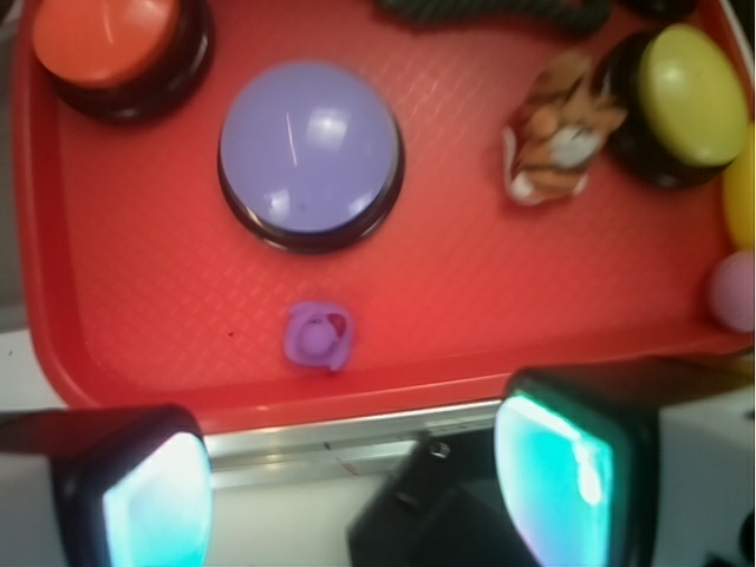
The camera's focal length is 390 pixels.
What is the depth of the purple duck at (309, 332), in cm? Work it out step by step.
True size ≈ 3.1 cm
Edges: (286, 329), (352, 340)
Size in the image = √((352 − 286)² + (340 − 329)²) = 67 px
Distance from the camera = focal length × true size / size in the image = 390 × 3.1 / 67 = 18.0 cm
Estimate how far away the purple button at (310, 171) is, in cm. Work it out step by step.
True size ≈ 7.9 cm
Edges: (306, 251), (316, 62)
Size in the image = √((316 − 306)² + (251 − 62)²) = 189 px
Distance from the camera = focal length × true size / size in the image = 390 × 7.9 / 189 = 16.3 cm
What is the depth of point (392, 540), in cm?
17.1
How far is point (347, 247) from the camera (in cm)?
18.7
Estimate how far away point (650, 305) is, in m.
0.196
